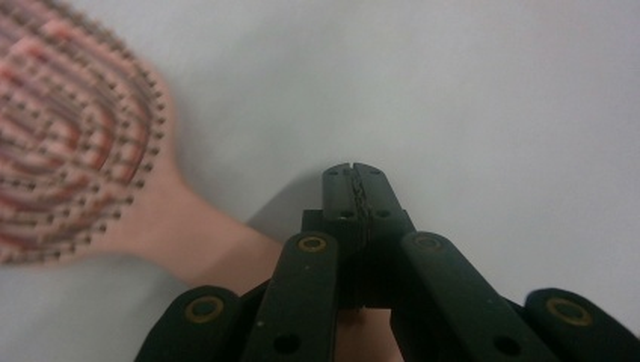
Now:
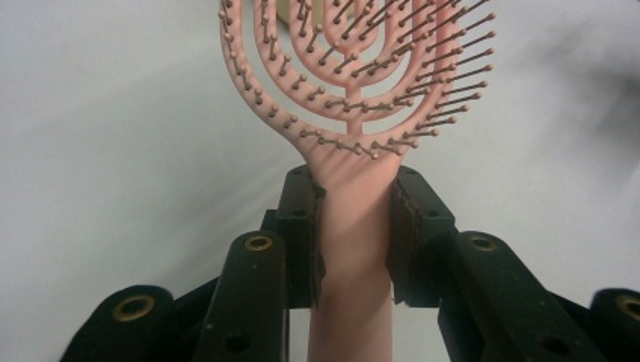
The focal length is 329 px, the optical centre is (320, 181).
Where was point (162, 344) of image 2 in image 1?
on the gripper
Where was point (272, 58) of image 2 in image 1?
moved
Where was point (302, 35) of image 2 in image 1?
moved
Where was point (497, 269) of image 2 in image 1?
on the gripper
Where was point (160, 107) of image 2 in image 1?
out of view
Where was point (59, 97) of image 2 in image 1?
out of view
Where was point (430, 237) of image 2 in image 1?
on the gripper
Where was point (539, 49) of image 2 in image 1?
out of view
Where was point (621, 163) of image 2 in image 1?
out of view
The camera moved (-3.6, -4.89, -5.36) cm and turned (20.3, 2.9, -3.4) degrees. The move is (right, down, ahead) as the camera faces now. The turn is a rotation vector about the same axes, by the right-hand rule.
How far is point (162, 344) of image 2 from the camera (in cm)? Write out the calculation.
In image 1: it moves with the camera, so can't triangulate
Depth ≈ 5.4 cm
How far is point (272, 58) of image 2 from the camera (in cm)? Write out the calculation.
In image 1: it moved, so can't triangulate
Depth ≈ 8.1 cm
